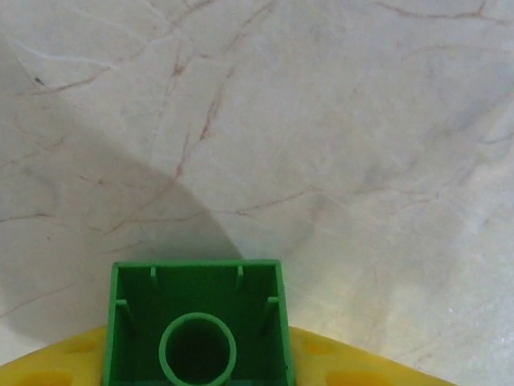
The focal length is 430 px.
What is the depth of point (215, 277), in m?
0.080
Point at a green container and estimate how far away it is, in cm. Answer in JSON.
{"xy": [199, 375], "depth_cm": 8.9}
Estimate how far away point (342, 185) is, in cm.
8.0
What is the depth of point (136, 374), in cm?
7.7
